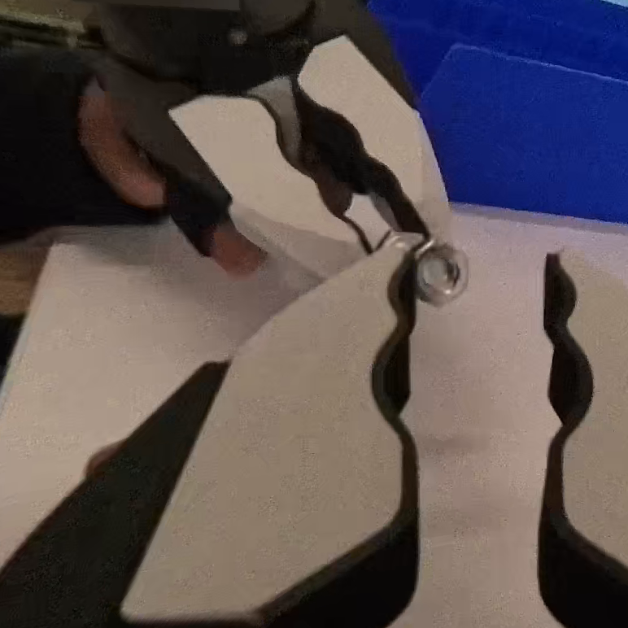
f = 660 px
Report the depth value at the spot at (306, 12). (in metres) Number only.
0.236
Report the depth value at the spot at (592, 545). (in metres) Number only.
0.063
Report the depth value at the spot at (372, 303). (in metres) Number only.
0.105
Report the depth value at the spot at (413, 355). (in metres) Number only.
0.299
